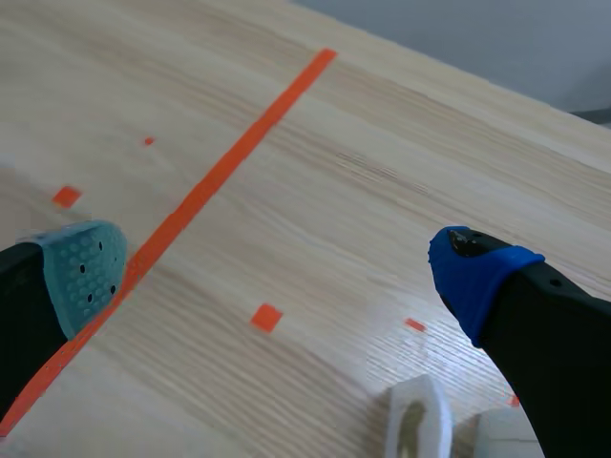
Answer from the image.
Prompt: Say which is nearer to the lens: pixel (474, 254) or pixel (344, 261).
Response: Pixel (474, 254)

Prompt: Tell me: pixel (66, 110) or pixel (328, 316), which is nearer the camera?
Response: Pixel (328, 316)

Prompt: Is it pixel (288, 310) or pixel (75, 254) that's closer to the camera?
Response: Pixel (75, 254)

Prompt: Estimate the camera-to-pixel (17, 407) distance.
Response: 9.9 in

